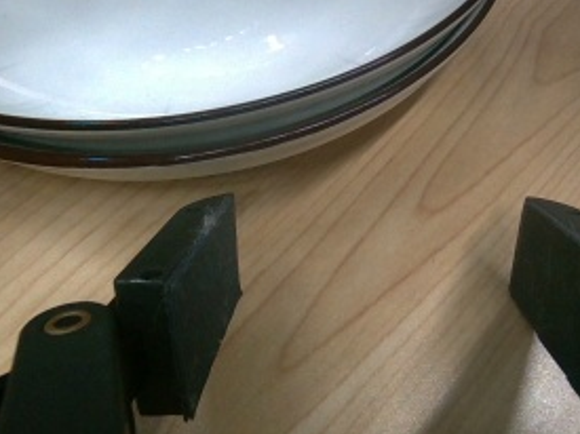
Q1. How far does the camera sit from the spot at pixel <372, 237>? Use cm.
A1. 10.9

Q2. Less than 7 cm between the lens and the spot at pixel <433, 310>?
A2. No.

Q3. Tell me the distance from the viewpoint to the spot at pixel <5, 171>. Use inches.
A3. 5.0

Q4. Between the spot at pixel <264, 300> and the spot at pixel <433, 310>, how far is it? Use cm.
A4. 3.8

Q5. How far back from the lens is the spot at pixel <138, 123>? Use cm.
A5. 8.0

